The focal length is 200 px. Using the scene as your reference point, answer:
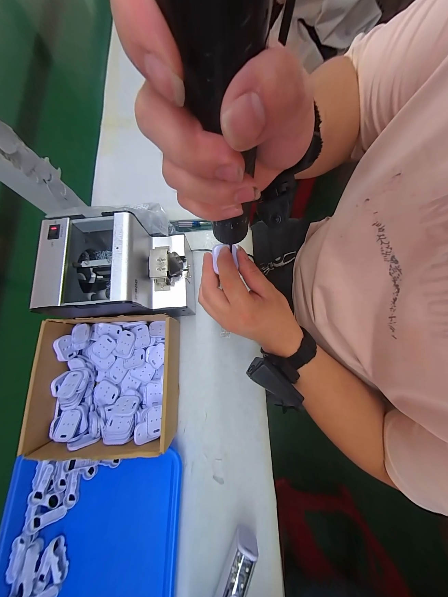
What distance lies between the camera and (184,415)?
1.095 feet

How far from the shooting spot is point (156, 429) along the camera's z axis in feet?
0.953

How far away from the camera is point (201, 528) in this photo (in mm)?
300

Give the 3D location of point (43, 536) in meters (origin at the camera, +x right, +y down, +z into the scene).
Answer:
(-0.267, 0.353, 0.293)

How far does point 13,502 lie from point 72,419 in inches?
5.58

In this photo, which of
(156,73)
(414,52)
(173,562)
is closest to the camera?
(156,73)

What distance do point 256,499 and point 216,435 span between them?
10.8 centimetres

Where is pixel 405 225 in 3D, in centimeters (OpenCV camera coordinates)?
(17.3, -7.0, 18.8)

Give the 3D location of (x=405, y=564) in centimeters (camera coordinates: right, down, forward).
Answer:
(86.2, 126.2, 93.7)

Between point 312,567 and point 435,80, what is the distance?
0.945 m

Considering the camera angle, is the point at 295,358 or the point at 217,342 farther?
the point at 217,342

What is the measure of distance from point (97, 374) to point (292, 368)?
0.324 metres

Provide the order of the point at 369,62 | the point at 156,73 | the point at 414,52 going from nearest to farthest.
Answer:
the point at 156,73, the point at 414,52, the point at 369,62

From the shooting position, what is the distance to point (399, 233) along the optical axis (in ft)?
0.640

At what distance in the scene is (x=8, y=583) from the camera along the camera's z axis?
10.63 inches

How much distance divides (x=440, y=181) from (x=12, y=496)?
2.101 feet

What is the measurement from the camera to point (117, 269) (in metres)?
0.244

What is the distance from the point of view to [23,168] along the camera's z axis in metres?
0.250

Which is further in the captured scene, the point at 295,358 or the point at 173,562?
the point at 173,562

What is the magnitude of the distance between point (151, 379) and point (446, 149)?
1.368 ft

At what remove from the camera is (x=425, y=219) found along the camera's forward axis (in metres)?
0.172

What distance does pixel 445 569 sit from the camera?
0.932 metres

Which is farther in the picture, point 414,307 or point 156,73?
point 414,307
